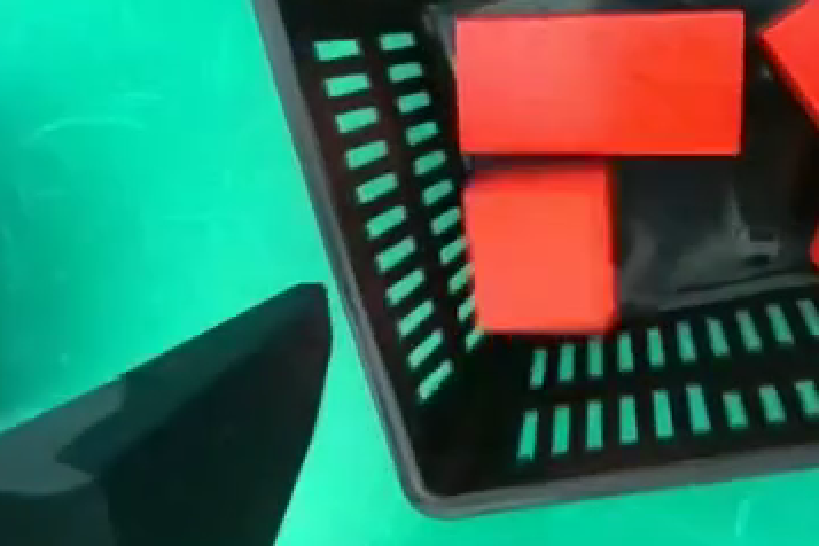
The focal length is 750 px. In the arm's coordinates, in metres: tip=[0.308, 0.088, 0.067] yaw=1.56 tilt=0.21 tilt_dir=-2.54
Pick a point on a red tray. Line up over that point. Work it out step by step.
Red tray: pixel (691, 244)
Spot straight below the gripper: (594, 242)
Error right in the image ≈ 0.022 m
Error up in the image ≈ -0.008 m
Image right, in the arm's axes = (cos(yaw), sin(yaw)) = (cos(1.56), sin(1.56)) = (0.011, 1.000)
Image up, in the arm's axes = (-sin(yaw), cos(yaw)) = (-1.000, 0.011)
Move = error right · image right + error up · image up = 0.022 · (0.011, 1.000) + (-0.008) · (-1.000, 0.011) = (0.008, 0.022) m
Goal = tip + move = (0.308, 0.088) + (0.008, 0.022) = (0.316, 0.110) m
Length of the move = √(0.008² + 0.022²) = 0.023 m
Lined up before moving (within 0.02 m)? 0.023 ≥ 0.02, so no
